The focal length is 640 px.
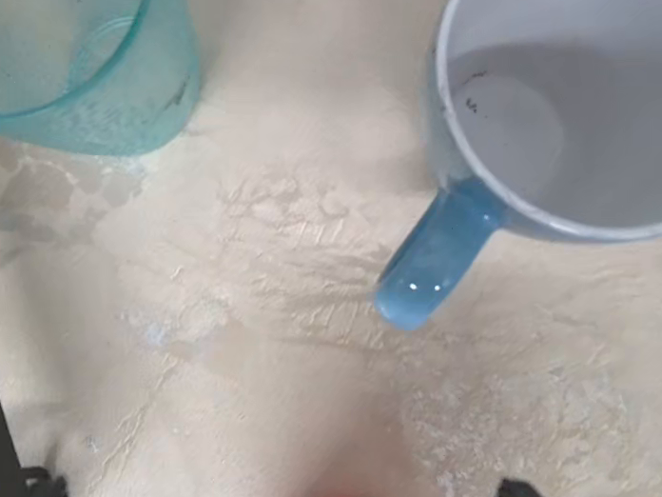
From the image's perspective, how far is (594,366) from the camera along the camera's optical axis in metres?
0.267

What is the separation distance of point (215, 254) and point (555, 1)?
0.506ft

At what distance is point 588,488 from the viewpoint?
0.869ft

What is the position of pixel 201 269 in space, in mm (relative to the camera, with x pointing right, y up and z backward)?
(-55, -7, -264)

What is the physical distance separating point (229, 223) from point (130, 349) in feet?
0.205

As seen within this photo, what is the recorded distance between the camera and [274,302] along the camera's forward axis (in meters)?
0.265

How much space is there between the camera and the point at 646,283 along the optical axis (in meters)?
0.269

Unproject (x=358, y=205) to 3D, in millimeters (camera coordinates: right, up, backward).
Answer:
(10, 18, -267)

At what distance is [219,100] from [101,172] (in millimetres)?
58

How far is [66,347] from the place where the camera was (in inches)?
10.30

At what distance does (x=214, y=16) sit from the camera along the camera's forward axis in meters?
0.267

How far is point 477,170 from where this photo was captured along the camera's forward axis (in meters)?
0.165

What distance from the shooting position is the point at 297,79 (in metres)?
0.267

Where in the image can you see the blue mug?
(601, 73)

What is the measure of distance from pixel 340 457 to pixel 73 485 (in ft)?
0.349
